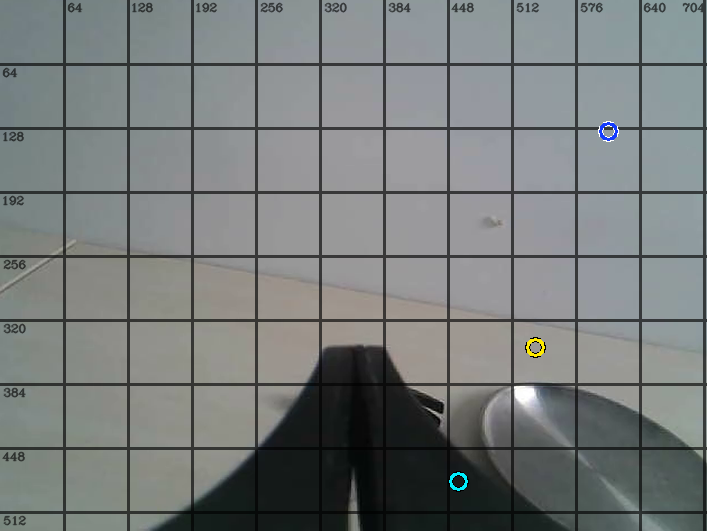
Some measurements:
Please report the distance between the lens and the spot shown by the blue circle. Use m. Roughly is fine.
The z-distance from the camera to the spot shown by the blue circle is 0.61 m.
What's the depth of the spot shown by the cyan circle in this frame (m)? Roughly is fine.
The spot shown by the cyan circle appears at a camera distance of 0.07 m.
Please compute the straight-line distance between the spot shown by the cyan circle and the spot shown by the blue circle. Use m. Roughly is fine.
The distance of the spot shown by the cyan circle from the spot shown by the blue circle is about 0.63 m.
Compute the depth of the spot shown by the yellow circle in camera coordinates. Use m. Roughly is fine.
The distance between the lens and the spot shown by the yellow circle is 0.66 m.
